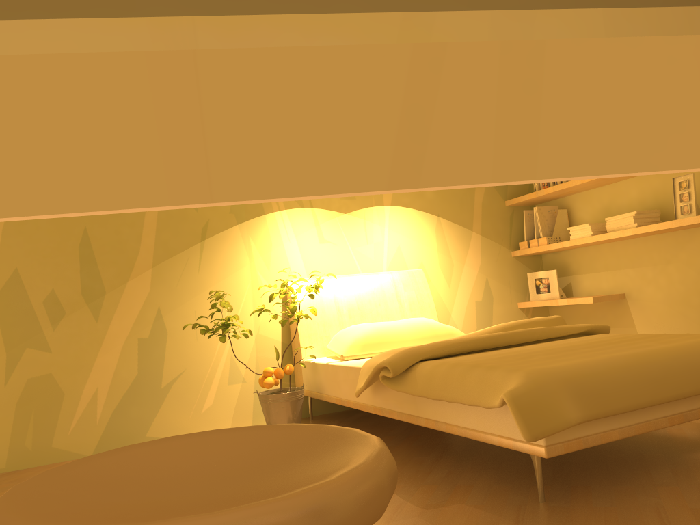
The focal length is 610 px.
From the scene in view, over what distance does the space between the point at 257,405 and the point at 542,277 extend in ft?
7.55

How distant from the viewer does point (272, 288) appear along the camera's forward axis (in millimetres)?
3903

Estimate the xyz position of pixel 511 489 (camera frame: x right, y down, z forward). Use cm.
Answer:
(55, 78, 207)

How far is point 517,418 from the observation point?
69.0 inches

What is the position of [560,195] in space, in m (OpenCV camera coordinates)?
(1.55, -0.50, 4.47)

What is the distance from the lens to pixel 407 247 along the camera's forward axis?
435cm

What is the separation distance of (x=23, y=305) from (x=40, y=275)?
184 millimetres

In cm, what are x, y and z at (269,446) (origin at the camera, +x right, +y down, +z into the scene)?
(-9, 19, 64)

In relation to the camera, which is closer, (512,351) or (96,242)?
(512,351)

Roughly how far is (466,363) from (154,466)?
1722 millimetres

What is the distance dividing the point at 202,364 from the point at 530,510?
2.33 meters

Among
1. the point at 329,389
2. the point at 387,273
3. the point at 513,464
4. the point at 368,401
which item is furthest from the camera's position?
the point at 387,273

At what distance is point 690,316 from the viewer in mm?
3717

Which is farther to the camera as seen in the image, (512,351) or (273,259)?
(273,259)

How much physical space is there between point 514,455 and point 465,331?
2.01 metres

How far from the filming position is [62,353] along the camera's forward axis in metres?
3.37

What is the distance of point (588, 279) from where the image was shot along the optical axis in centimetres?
444

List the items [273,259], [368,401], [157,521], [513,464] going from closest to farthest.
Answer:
[157,521] < [513,464] < [368,401] < [273,259]

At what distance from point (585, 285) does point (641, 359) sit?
2.62 m

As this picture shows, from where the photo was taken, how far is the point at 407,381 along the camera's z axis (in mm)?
2395

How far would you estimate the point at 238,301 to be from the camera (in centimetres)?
380

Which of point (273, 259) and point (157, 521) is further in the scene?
point (273, 259)

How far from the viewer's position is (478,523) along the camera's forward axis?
179 cm
